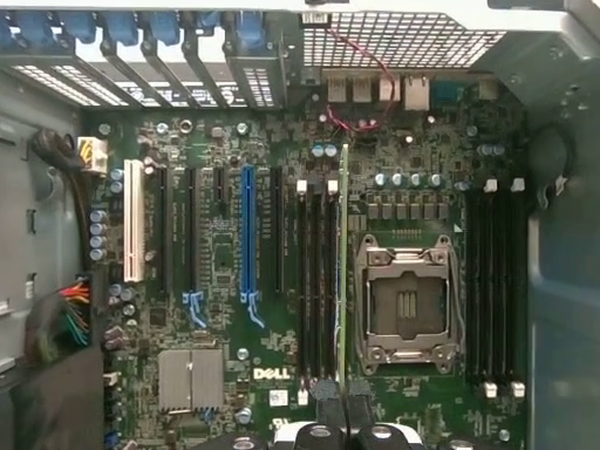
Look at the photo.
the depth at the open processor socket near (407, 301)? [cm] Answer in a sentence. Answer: The z-distance from the camera to the open processor socket near (407, 301) is 33.7 centimeters.
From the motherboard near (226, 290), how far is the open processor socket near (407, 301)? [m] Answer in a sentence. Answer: The vector from the motherboard near (226, 290) to the open processor socket near (407, 301) has a length of 0.133 meters.
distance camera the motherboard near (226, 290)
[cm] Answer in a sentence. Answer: The distance between the lens and the motherboard near (226, 290) is 34.0 centimeters.
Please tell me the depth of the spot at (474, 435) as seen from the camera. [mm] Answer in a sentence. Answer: Seen from the camera, the spot at (474, 435) lies at a depth of 339 millimeters.
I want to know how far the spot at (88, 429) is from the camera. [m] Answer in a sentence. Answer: The camera is separated from the spot at (88, 429) by 0.295 meters.
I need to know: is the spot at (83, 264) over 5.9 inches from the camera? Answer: yes
